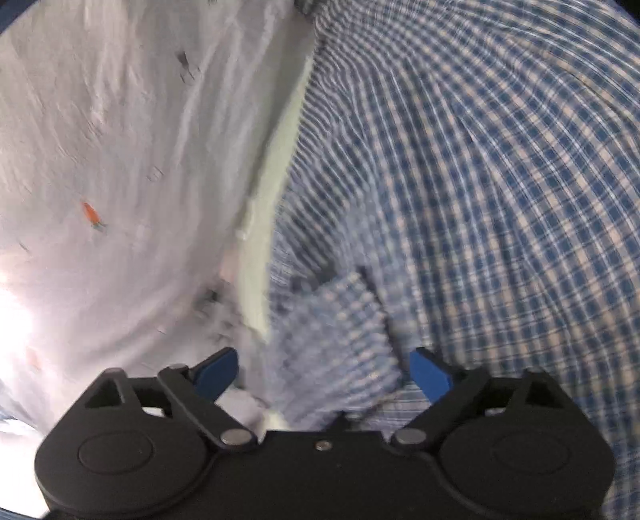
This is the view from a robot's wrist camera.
Which is farther away in this picture, the spot at 478,384 or the spot at 401,329?
spot at 401,329

How far off is the spot at 443,293 from whoever took this picture, in meters?
0.14

Camera-to-spot at 483,147 range, in meters?
0.12

I'd like to know which is nearer the camera: the spot at 345,188 or the spot at 127,200.
spot at 345,188

Measure the straight-line distance from the spot at 401,329 to the spot at 345,188. Give it in meters.
0.12

